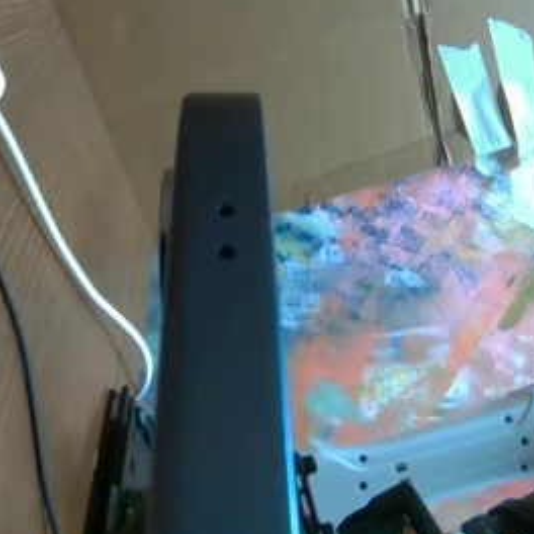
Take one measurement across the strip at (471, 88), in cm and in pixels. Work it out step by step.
Actual size ≈ 16.1 cm
Edges: (458, 47), (493, 151)
Size in pixels = √((493 − 458)² + (151 − 47)²) = 110 px
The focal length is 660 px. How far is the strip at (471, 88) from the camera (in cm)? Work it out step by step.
Depth = focal length × actual size / size in pixels = 660 × 16.1 / 110 = 96.6 cm
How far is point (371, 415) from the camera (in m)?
1.232
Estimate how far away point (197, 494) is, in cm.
6.9
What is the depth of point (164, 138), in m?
0.929
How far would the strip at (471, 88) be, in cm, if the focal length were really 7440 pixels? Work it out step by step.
Depth = focal length × actual size / size in pixels = 7440 × 16.1 / 110 = 1088.9 cm
